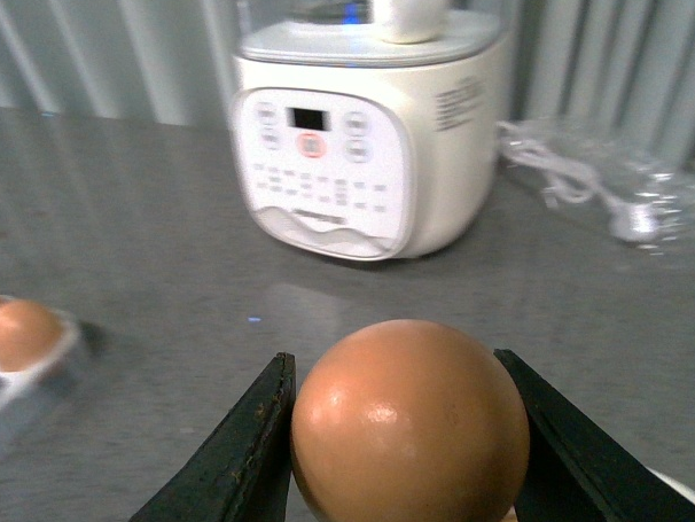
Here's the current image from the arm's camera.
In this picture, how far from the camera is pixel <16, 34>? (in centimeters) Somewhere near 72.7 centimeters.
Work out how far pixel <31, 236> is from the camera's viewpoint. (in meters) 0.472 meters from the camera.
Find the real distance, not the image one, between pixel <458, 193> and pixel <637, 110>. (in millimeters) About 282 millimeters.
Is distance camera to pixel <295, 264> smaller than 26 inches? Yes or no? Yes
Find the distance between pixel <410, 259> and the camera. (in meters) That's 0.394 meters.
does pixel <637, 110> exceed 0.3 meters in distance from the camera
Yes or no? Yes
